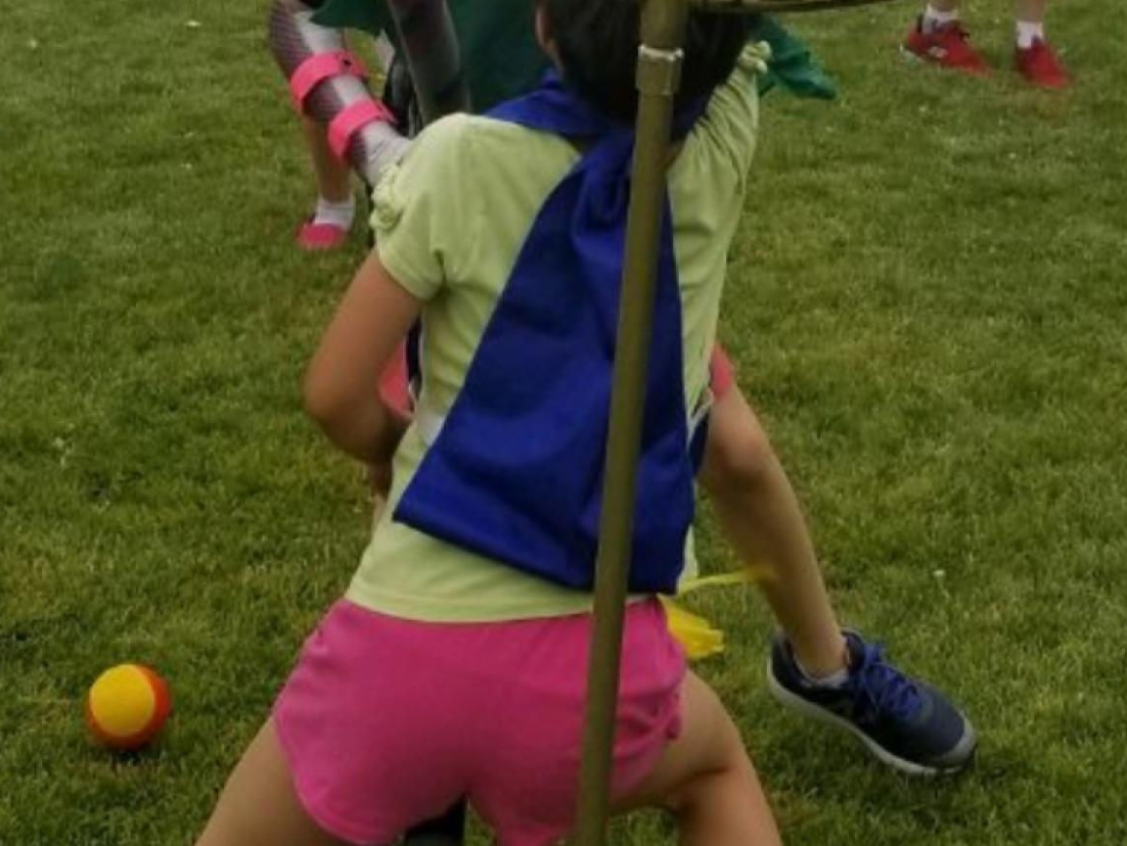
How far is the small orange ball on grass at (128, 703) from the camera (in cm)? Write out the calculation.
Endpoints: (128, 662), (128, 755)
Actual size ≈ 13.6 cm
Size in the image = 755 - 662 = 93 px
Focal length ≈ 2240 px
Depth = focal length × actual size / size in the image = 2240 × 13.6 / 93 = 327.6 cm
